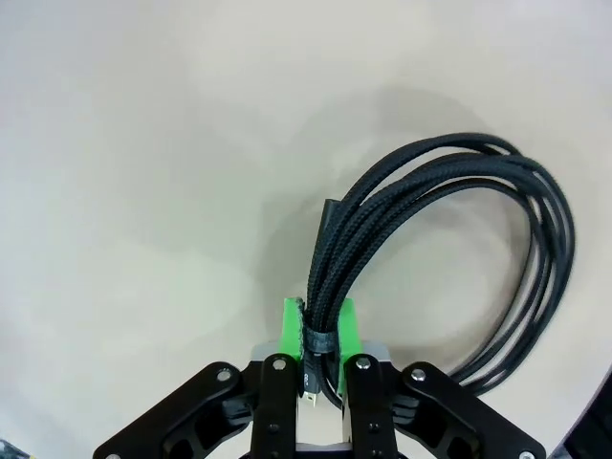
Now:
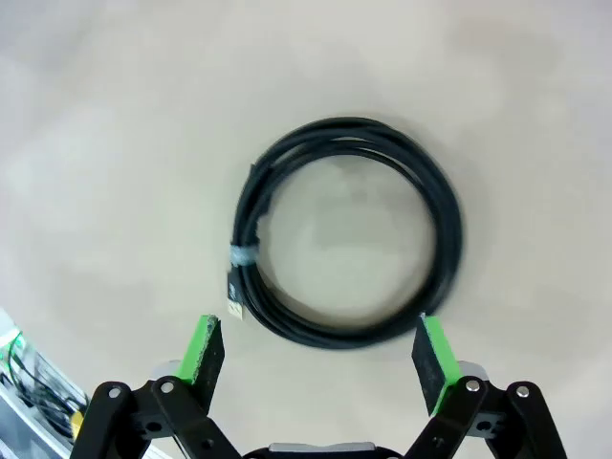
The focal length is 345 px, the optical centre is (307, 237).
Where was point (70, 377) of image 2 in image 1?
out of view
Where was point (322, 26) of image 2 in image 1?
out of view
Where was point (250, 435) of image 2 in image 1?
[52, 424]
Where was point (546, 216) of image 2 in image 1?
[107, 90]
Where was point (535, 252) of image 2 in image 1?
[113, 138]
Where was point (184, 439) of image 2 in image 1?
on the gripper
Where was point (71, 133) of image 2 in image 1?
out of view
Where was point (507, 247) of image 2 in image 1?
[80, 151]
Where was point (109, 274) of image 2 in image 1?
out of view
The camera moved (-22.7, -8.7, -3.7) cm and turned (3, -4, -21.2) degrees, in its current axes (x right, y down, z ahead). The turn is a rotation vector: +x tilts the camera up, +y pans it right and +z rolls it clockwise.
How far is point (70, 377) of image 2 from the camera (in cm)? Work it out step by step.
Same point in image 1: out of view, so can't triangulate
Estimated depth ≈ 30.7 cm
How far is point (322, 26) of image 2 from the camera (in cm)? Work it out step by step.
Same point in image 1: out of view, so can't triangulate
Estimated depth ≈ 19.4 cm
